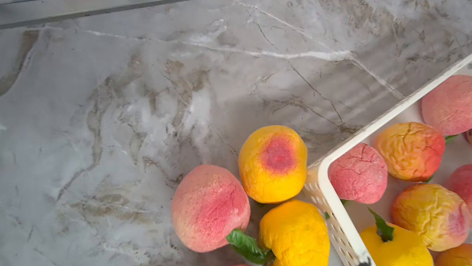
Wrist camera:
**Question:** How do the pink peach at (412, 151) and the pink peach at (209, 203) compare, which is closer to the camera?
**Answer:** Closer: the pink peach at (209, 203)

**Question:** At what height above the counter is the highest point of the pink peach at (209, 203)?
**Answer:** It reaches 2.7 in.

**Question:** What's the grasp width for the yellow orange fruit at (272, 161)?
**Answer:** The yellow orange fruit at (272, 161): about 2.5 in.

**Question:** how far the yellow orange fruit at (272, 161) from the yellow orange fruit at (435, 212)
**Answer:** 7.0 in or so.

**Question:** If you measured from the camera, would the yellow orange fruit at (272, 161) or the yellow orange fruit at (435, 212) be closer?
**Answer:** That would be the yellow orange fruit at (272, 161).

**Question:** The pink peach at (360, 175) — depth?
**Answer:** I'd estimate 9.1 in.

